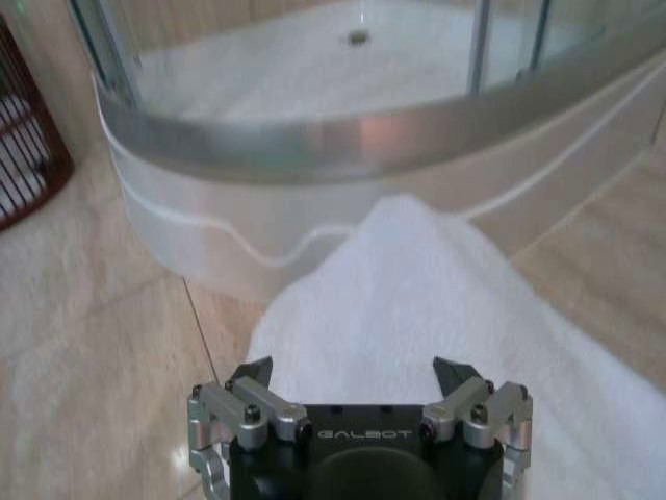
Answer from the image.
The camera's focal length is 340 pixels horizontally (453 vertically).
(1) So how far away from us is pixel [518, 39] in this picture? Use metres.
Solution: The distance from the camera to pixel [518, 39] is 0.392 metres.
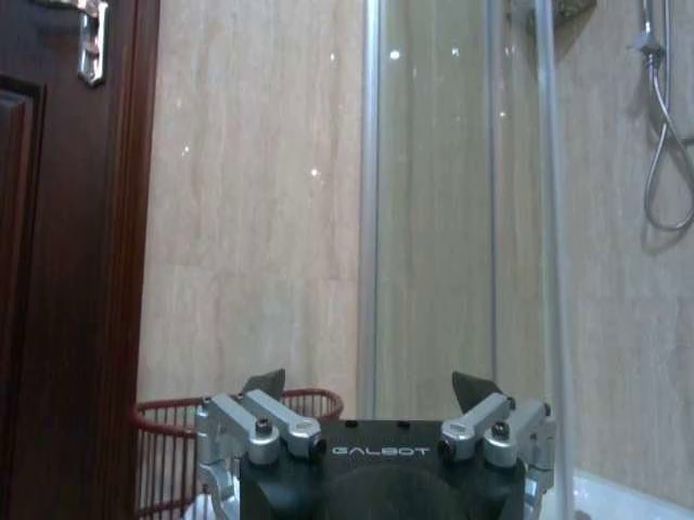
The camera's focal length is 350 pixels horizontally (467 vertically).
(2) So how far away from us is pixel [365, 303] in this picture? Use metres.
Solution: The distance from the camera to pixel [365, 303] is 0.894 metres.
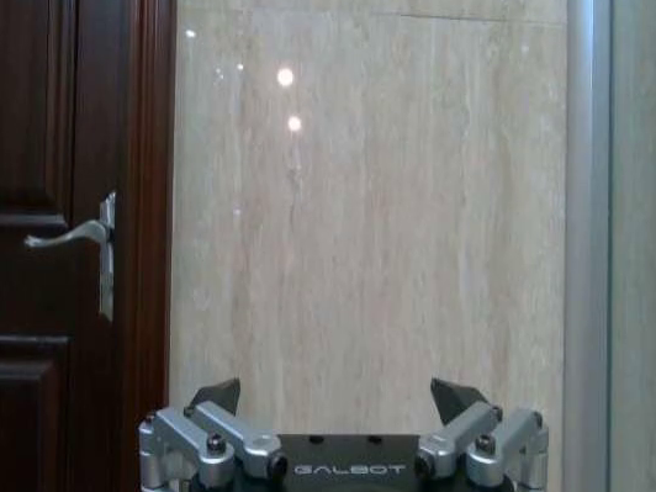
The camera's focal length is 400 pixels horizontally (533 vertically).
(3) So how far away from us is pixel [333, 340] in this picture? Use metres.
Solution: The distance from the camera to pixel [333, 340] is 0.500 metres.
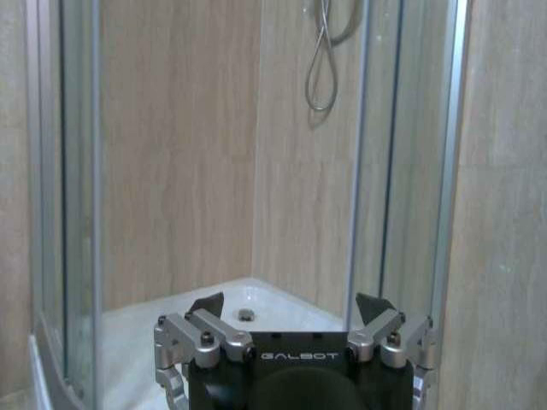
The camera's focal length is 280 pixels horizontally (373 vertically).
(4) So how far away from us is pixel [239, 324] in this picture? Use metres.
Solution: The distance from the camera to pixel [239, 324] is 0.972 metres.
